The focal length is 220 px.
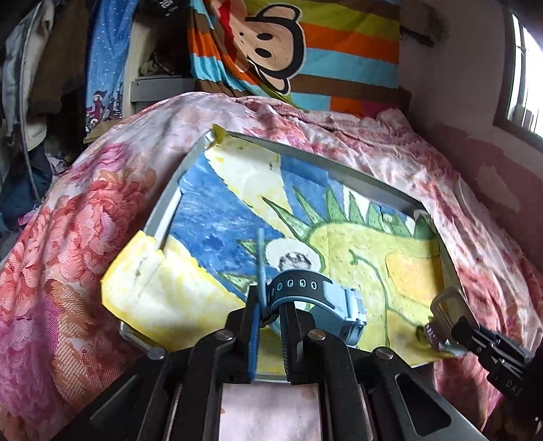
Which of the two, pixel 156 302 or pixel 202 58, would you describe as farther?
pixel 202 58

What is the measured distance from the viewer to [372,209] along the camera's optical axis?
0.967ft

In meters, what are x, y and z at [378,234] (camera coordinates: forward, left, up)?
(0.266, -0.141, -0.016)

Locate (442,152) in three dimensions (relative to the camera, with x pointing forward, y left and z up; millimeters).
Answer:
(1107, -1151, 484)

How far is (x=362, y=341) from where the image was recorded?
0.155 meters

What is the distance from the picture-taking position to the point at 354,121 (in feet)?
3.964

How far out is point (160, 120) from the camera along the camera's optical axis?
0.348 m

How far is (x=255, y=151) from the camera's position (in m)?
0.273

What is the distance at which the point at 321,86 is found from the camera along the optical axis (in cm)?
126.3

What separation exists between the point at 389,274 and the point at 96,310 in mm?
289

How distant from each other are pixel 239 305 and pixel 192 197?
0.357ft

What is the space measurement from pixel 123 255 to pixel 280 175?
212 millimetres

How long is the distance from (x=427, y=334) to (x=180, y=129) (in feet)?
1.381

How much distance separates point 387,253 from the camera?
24.5 cm

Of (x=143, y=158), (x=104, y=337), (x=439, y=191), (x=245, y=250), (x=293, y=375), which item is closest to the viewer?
(x=293, y=375)

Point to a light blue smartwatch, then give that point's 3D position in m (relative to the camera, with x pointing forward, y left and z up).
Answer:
(331, 304), at (0.105, -0.031, -0.043)

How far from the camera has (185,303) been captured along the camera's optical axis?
131 mm

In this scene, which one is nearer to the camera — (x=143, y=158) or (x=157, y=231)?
(x=157, y=231)

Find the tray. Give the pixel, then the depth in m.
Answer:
(373, 194), 0.307 m
